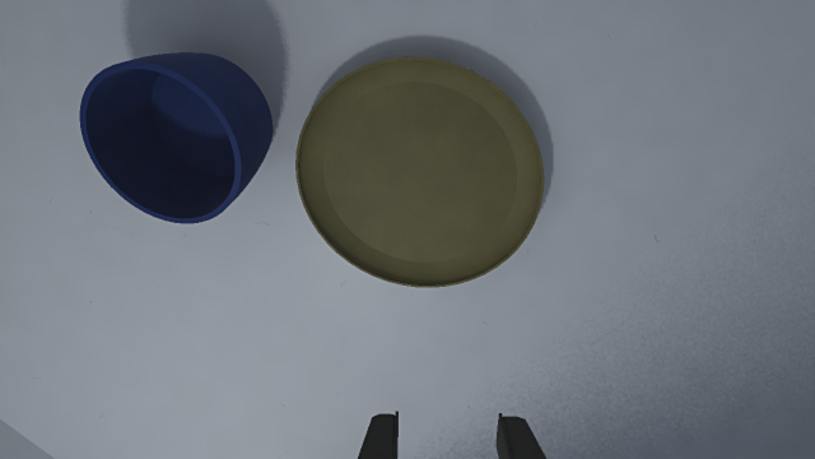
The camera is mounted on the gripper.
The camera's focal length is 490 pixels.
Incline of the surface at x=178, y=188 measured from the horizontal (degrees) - 84°
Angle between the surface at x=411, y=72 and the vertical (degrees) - 68°
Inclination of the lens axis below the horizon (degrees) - 58°
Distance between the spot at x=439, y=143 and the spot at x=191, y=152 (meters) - 0.159 m
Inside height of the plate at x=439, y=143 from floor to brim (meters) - 0.009 m
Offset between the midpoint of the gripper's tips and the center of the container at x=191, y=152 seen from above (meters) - 0.165 m
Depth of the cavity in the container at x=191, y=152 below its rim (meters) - 0.049 m
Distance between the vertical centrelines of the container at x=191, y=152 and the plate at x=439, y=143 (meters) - 0.133 m
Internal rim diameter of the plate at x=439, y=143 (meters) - 0.146 m
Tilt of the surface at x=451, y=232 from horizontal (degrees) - 0°
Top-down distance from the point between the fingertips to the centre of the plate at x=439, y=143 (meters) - 0.044 m
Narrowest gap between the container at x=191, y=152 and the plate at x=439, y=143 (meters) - 0.017 m
